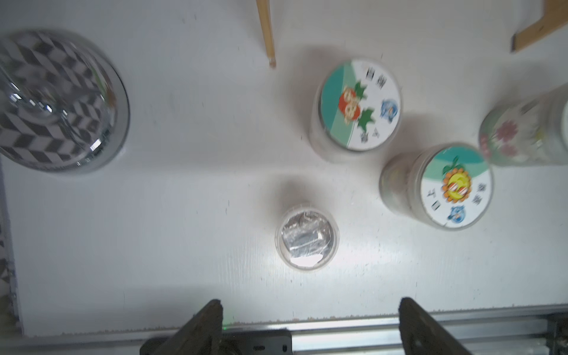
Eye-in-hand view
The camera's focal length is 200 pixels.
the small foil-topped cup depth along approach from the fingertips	11 cm.
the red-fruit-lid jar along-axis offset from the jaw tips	13 cm.
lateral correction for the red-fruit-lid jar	5 cm right.
